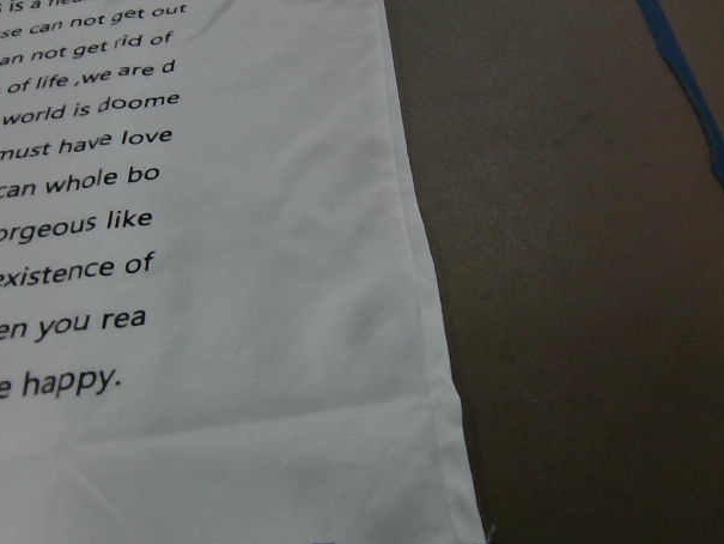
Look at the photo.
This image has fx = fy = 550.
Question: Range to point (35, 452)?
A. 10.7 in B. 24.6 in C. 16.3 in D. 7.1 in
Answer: D

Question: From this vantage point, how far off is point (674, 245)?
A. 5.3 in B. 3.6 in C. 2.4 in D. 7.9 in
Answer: D

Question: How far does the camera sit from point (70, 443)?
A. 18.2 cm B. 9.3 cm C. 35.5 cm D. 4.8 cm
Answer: A

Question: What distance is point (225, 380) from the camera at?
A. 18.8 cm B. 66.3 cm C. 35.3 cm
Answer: A

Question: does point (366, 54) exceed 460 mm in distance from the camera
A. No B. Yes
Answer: A

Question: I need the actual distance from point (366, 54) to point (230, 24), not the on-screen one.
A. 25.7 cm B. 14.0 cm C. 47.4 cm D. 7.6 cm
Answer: D

